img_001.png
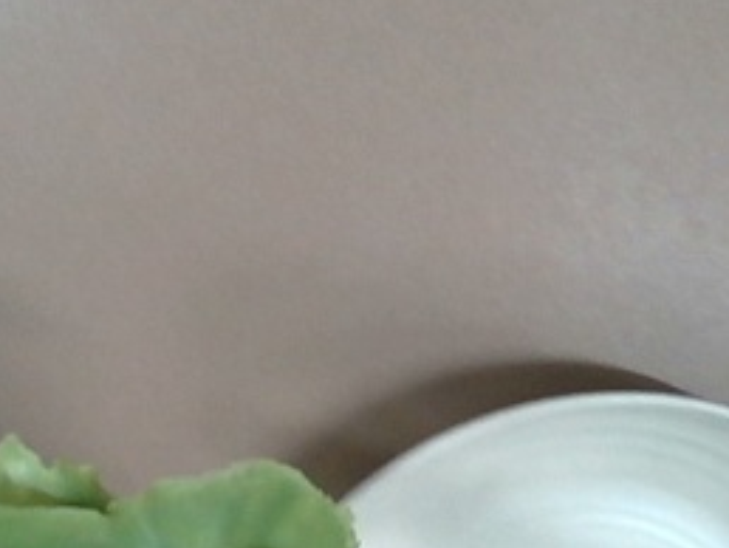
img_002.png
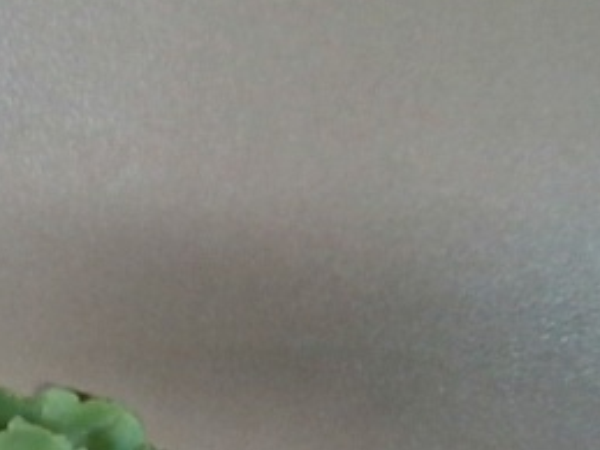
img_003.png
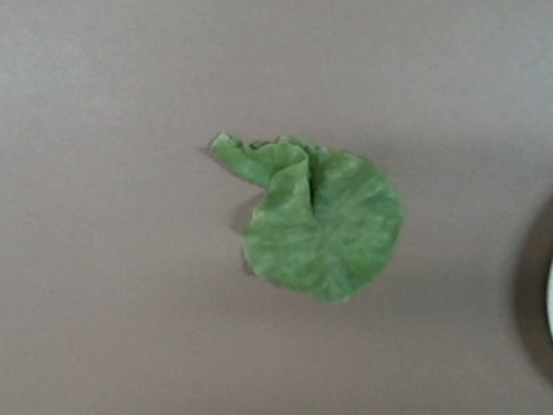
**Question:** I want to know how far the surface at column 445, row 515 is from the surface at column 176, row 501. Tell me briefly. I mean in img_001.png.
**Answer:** Looks like 150 mm.

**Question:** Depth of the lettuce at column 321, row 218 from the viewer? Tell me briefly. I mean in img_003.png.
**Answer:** 506 mm or so.

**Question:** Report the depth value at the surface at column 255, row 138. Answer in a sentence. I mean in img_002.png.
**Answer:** Its depth is about 158 mm.

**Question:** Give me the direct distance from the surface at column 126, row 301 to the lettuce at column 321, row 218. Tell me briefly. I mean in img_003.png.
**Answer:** 151 mm

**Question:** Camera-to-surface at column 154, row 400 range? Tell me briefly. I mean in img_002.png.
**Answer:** Around 158 mm.

